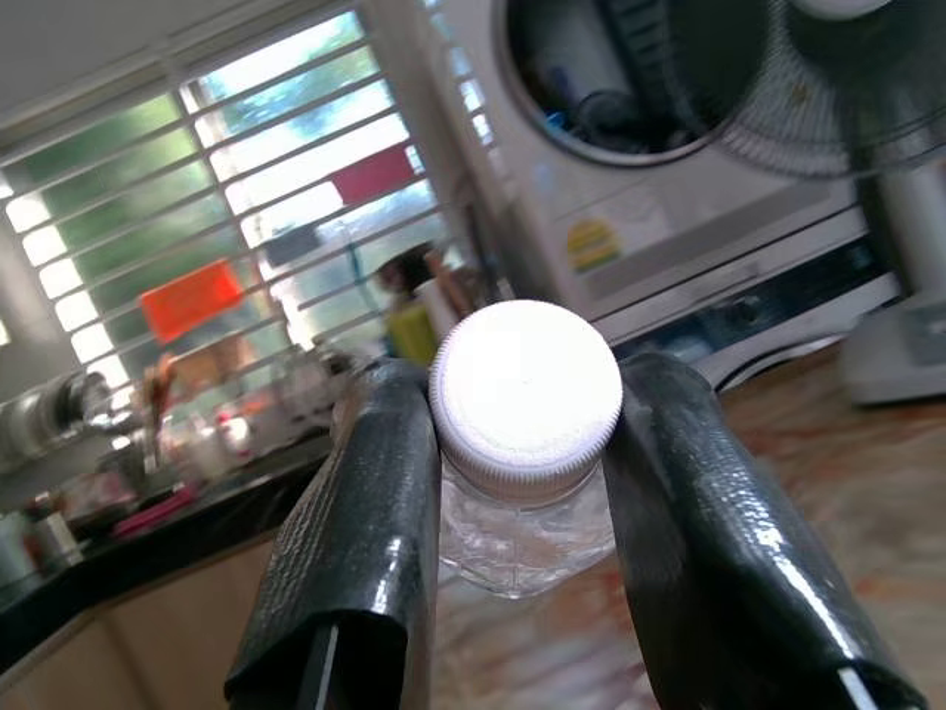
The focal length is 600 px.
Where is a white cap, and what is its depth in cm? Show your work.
Location: (526, 391)
Opposite edges: (475, 486), (568, 311)
Span in pixels = sqrt((568 - 475)**2 + (486 - 311)**2) = 198 px
Physical span ~ 3.1 cm
Depth = focal length * physical span / span in pixels = 600 * 3.1 / 198 = 9.4 cm
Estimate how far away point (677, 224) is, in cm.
102.2
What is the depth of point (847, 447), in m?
0.55
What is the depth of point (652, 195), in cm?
101.7
